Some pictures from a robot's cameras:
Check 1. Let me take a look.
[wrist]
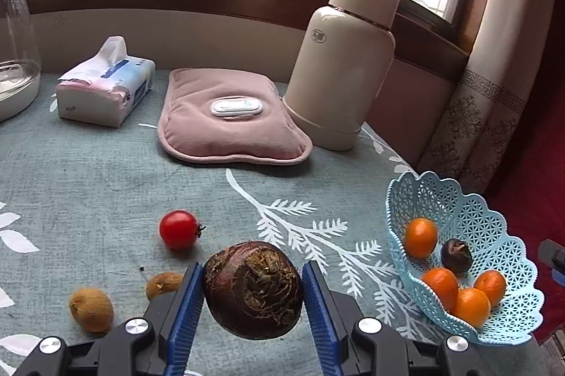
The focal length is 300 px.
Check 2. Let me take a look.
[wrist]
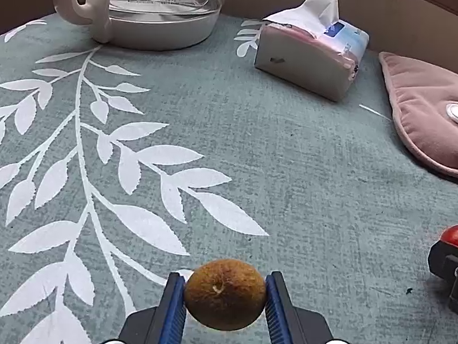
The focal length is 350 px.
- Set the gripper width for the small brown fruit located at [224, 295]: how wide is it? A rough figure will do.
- roughly 3 centimeters
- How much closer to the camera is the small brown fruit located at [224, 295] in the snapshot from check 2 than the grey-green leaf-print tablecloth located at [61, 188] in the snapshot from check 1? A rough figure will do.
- 12 centimeters
